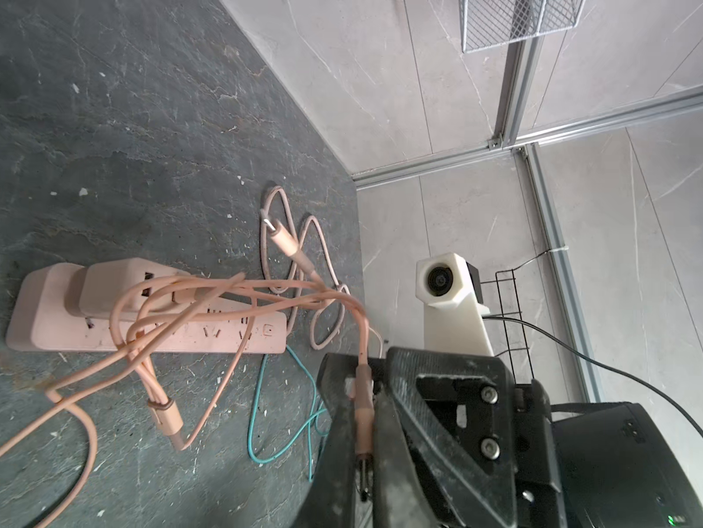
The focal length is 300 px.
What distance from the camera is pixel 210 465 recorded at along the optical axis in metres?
0.28

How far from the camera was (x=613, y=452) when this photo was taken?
0.16 metres

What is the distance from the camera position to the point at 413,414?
0.364 ft

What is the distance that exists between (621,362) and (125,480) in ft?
2.73

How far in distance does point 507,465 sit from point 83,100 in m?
0.32

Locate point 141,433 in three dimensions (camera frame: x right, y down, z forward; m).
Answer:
(-0.151, 0.113, 0.225)

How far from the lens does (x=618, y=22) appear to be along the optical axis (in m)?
0.45

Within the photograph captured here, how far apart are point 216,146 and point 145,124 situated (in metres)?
0.08

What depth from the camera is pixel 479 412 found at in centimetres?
12.9

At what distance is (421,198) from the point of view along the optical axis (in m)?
0.82

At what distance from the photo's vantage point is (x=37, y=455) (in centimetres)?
17.4

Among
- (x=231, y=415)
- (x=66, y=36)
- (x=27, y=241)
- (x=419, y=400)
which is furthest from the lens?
(x=231, y=415)

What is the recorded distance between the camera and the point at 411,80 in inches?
21.75

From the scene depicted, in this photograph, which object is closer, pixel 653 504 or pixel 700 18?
pixel 653 504

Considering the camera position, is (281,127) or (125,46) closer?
(125,46)

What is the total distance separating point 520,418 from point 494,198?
28.38 inches

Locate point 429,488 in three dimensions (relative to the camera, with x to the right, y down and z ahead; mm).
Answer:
(30, 78, 112)
